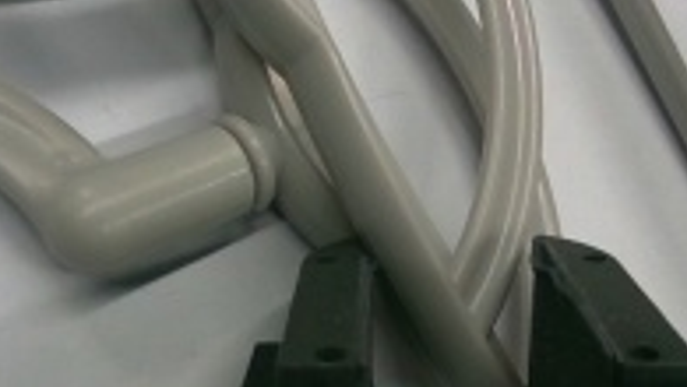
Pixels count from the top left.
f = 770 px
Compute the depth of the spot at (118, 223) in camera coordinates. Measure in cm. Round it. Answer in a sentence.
The spot at (118, 223) lies at roughly 9 cm from the camera.
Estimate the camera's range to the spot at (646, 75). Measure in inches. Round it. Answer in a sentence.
Relative to the camera, the spot at (646, 75) sits at a depth of 7 in.
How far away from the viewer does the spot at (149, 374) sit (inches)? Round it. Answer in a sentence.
Seen from the camera, the spot at (149, 374) lies at a depth of 4 in.
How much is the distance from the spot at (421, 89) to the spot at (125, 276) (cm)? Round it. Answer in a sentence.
The spot at (125, 276) lies at a distance from the spot at (421, 89) of about 6 cm.
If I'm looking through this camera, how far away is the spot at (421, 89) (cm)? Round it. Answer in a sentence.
From the lens, the spot at (421, 89) is about 13 cm away.
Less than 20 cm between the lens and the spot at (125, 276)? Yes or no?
yes
